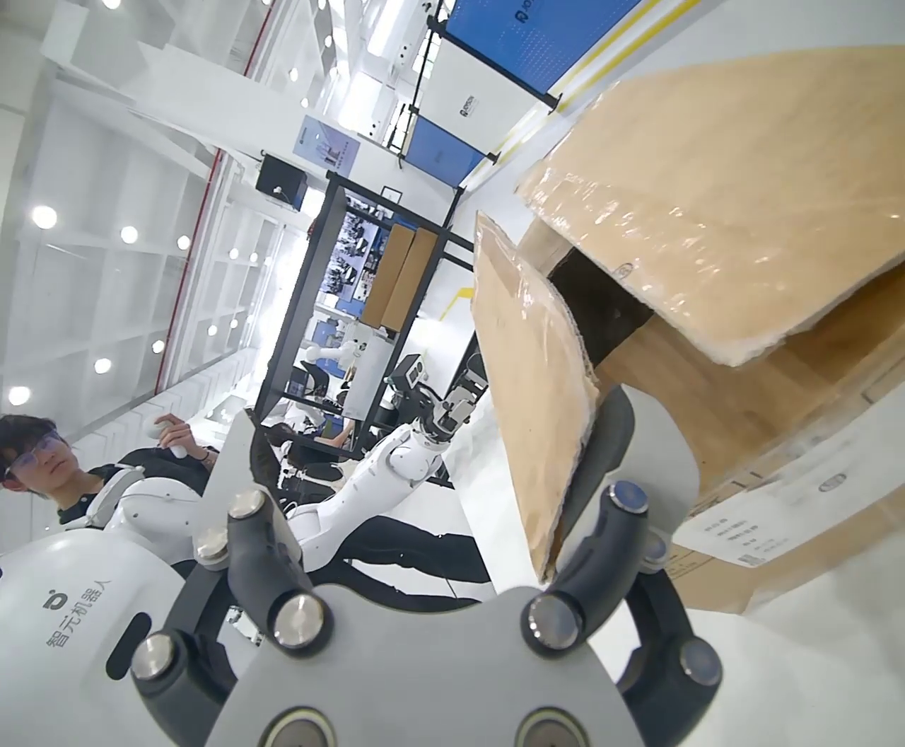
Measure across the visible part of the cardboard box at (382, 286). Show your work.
Physical size ≈ 29.2 cm
Edge pixels: (368, 325), (405, 227)
Size in pixels = sqrt((405 - 368)^2 + (325 - 227)^2) = 105 px
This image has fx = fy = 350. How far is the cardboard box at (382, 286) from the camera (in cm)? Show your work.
Depth = focal length * physical size / size in pixels = 350 * 29.2 / 105 = 97.3 cm
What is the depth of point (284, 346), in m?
0.991
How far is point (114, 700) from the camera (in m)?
0.279
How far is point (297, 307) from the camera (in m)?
0.973
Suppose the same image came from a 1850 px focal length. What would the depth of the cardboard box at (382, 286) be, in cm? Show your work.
Depth = focal length * physical size / size in pixels = 1850 * 29.2 / 105 = 514.5 cm
